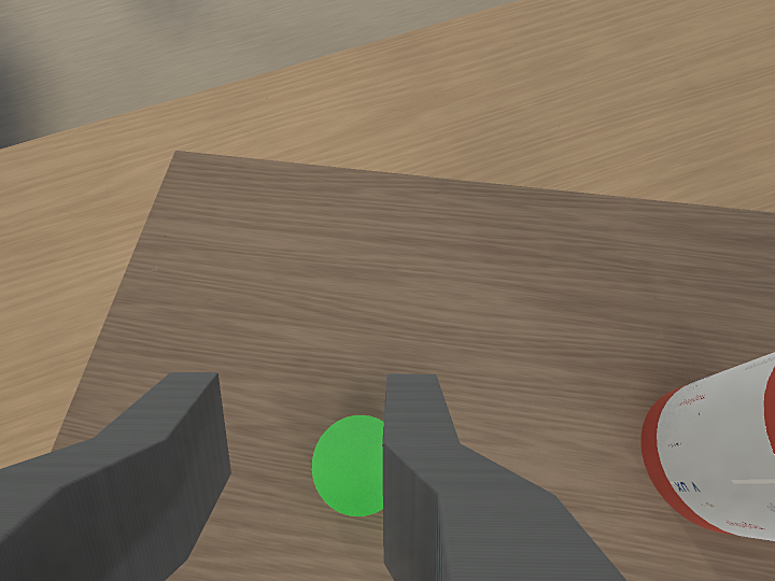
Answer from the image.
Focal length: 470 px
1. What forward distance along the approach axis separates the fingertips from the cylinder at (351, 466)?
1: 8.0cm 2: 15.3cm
1
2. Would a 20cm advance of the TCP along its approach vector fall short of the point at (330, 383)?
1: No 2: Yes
1
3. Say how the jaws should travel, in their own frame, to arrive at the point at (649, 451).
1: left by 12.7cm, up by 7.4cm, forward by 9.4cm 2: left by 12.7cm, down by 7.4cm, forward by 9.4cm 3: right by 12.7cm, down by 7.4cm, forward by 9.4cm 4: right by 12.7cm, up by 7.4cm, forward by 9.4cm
3
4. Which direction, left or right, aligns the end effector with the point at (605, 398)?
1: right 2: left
1
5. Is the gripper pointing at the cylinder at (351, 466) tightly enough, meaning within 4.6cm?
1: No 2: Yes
1
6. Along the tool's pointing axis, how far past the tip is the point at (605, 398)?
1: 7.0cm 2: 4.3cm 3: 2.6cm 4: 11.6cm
4
